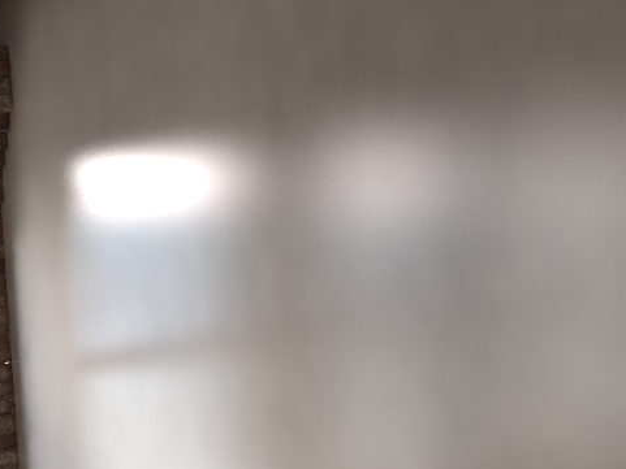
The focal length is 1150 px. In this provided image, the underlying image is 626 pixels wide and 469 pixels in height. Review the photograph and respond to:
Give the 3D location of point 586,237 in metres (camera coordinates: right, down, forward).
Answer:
(0.53, 0.01, 2.34)

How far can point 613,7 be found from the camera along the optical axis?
2.26 metres

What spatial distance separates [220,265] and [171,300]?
1.13 feet

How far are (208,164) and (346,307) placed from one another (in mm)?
765

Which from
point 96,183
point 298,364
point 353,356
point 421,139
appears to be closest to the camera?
point 421,139

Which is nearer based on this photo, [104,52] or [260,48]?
[260,48]

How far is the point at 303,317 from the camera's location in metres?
3.13

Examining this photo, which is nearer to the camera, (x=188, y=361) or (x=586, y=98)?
(x=586, y=98)

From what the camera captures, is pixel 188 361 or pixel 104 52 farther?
pixel 104 52

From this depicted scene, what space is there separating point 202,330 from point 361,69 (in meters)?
1.10

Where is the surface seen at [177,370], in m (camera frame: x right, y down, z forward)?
(-0.44, 0.45, 3.72)

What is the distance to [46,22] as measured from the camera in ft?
14.5

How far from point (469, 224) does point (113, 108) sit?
178cm

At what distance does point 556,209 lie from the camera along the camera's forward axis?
2399mm

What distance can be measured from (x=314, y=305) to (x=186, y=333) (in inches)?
28.0

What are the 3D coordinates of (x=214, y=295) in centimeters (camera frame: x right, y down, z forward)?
(-30, 19, 351)

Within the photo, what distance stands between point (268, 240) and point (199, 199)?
15.4 inches

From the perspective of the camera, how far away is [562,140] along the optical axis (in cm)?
238

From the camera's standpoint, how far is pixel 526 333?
2483mm

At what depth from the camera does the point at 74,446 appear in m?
4.44

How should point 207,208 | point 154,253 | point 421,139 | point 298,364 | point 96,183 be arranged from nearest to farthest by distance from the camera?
point 421,139
point 298,364
point 207,208
point 154,253
point 96,183

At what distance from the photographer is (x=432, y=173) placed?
269cm

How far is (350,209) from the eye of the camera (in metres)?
2.94
